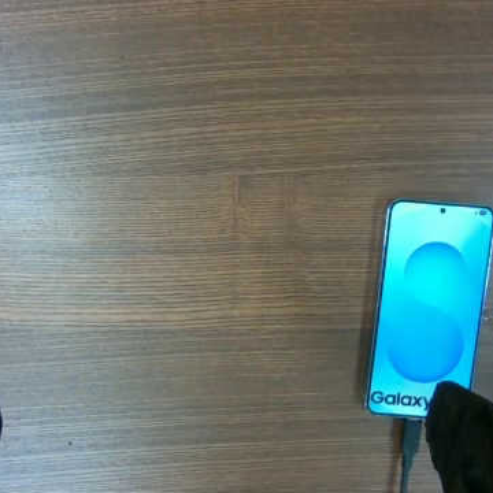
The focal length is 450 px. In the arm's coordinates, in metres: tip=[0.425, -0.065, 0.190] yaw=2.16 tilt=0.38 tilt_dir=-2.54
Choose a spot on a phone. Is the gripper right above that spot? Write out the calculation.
Phone: at (438, 244)
Where the gripper would land: (217, 276)
Error right in the picture ≈ 0.143 m
Error up in the picture ≈ 0.023 m
Picture right, in the arm's axes = (cos(yaw), sin(yaw)) = (cos(2.16), sin(2.16)) = (-0.556, 0.831)
Picture up, in the arm's axes = (-sin(yaw), cos(yaw)) = (-0.831, -0.556)
Move = error right × picture right + error up × picture up = 0.143 × (-0.556, 0.831) + 0.023 × (-0.831, -0.556) = (-0.099, 0.106) m
Target = tip + move = (0.425, -0.065) + (-0.099, 0.106) = (0.326, 0.041) m
Length of the move = √((-0.099)² + 0.106²) = 0.145 m
Lined up (within 0.02 m)? 0.145 ≥ 0.02, so no
